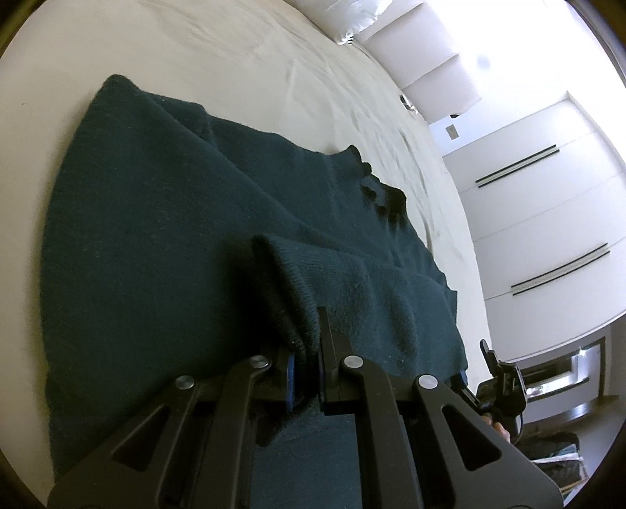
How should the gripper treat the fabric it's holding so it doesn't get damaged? Pinch it gently and lift slowly so the cloth doesn't stretch or snag.
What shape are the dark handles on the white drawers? Long, thin bars
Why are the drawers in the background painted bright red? They aren't red; they're white.
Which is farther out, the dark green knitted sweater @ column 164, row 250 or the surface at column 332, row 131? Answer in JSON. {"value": "surface at column 332, row 131"}
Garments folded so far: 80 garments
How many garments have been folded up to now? So far, 80 garments have been folded.
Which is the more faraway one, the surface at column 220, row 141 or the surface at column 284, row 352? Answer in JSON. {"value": "surface at column 220, row 141"}
